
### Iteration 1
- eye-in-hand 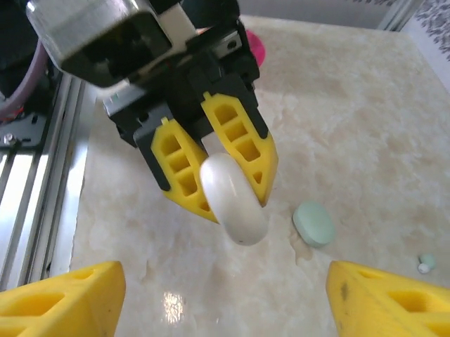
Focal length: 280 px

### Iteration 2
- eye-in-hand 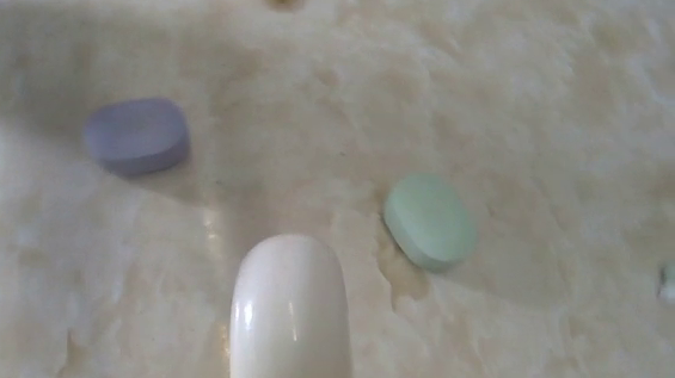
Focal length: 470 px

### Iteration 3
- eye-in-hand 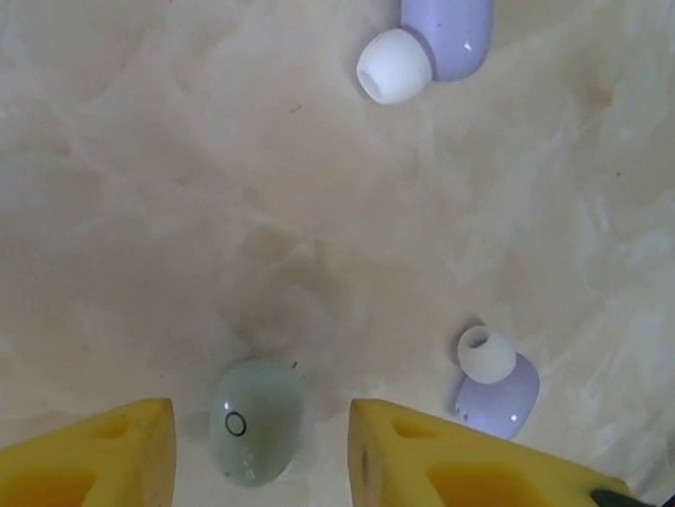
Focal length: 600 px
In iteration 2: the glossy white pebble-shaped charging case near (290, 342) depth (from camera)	0.07 meters
